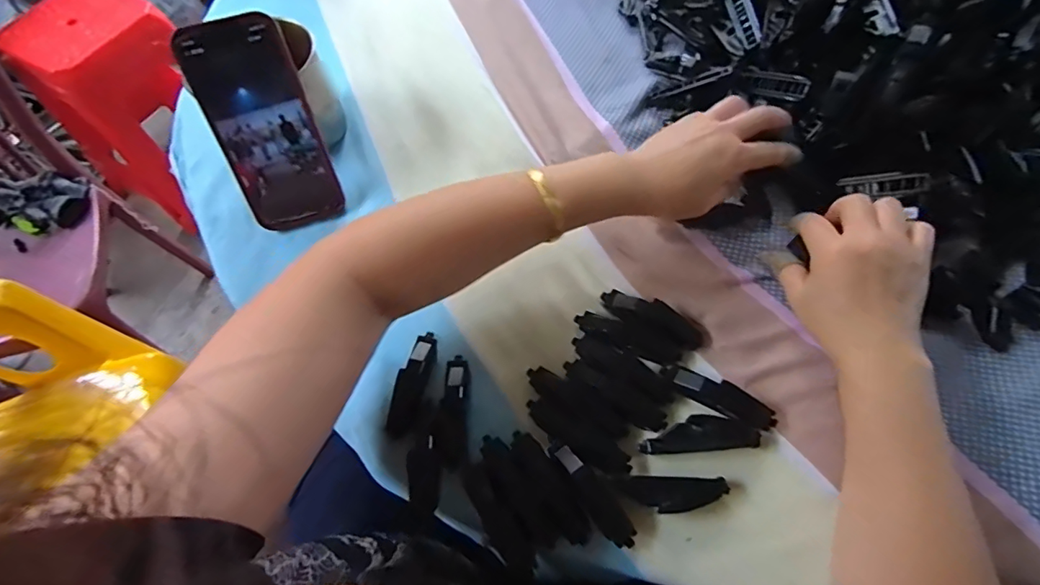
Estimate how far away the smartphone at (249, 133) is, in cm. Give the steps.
Opposite edges: (214, 20), (316, 223)
Actual size parallel to the image plane ≈ 18.7 cm
Size in pixels = √((316 - 214)² + (223 - 20)²) = 227 px
Focal length ≈ 500 px
Distance = focal length × actual size / size in pixels = 500 × 18.7 / 227 = 41.2 cm
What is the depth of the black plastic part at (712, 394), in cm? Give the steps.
Opposite edges: (661, 370), (776, 425)
Actual size parallel to the image plane ≈ 9.0 cm
Size in pixels = √((776 - 661)² + (425 - 370)²) = 127 px
Distance = focal length × actual size / size in pixels = 500 × 9.0 / 127 = 35.4 cm
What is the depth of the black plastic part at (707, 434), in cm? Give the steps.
Opposite edges: (638, 444), (761, 435)
Actual size parallel to the image plane ≈ 8.6 cm
Size in pixels = √((761 - 638)² + (444 - 435)²) = 123 px
Distance = focal length × actual size / size in pixels = 500 × 8.6 / 123 = 35.0 cm
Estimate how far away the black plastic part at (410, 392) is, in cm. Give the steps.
Opposite edges: (428, 332), (392, 438)
Actual size parallel to the image plane ≈ 8.4 cm
Size in pixels = √((428 - 392)² + (438 - 332)²) = 112 px
Distance = focal length × actual size / size in pixels = 500 × 8.4 / 112 = 37.5 cm
